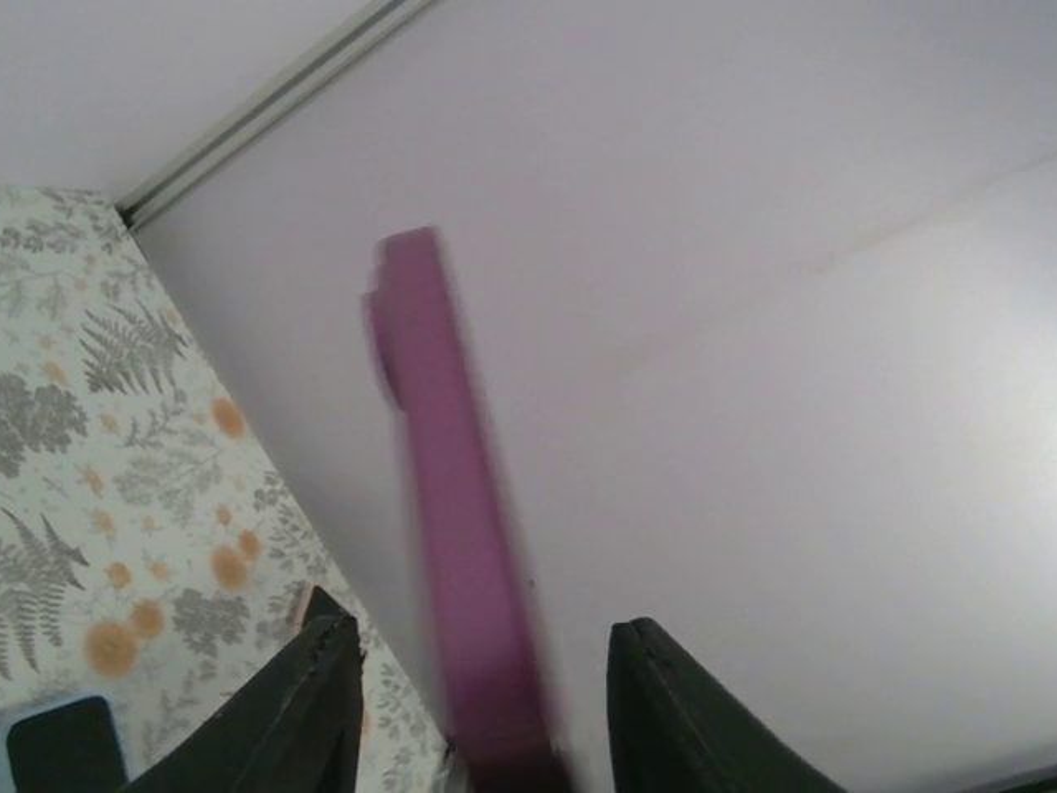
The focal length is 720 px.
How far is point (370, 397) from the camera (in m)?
0.798
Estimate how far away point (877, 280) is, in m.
0.666
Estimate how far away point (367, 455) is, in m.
0.813
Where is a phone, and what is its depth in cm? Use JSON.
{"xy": [65, 759], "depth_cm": 42.5}
